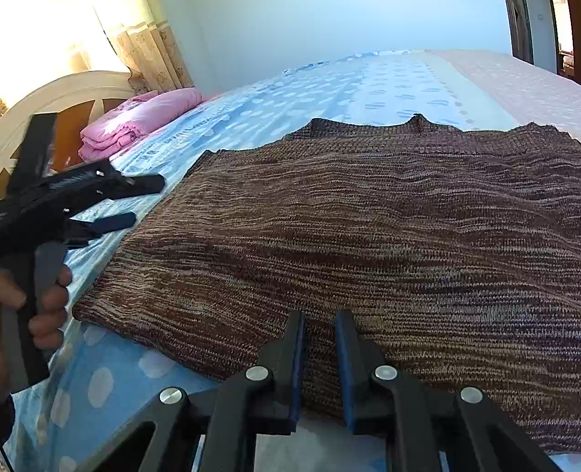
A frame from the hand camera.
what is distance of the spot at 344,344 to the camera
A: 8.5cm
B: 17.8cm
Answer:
A
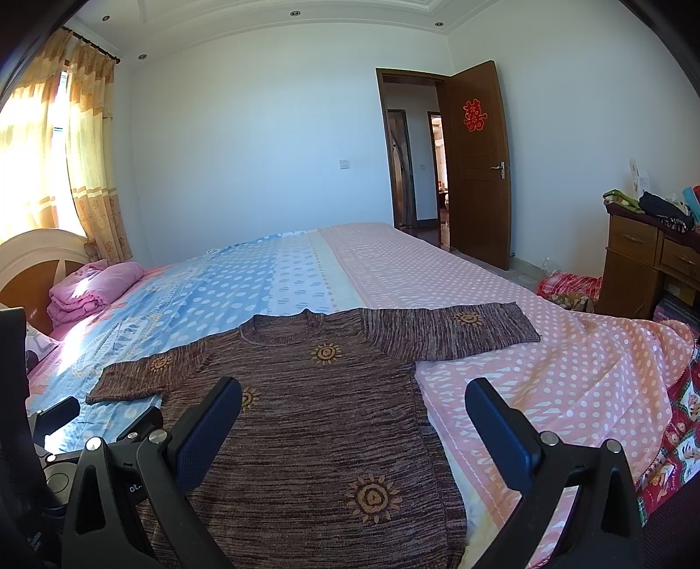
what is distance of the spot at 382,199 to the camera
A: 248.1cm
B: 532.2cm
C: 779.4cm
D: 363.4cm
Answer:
A
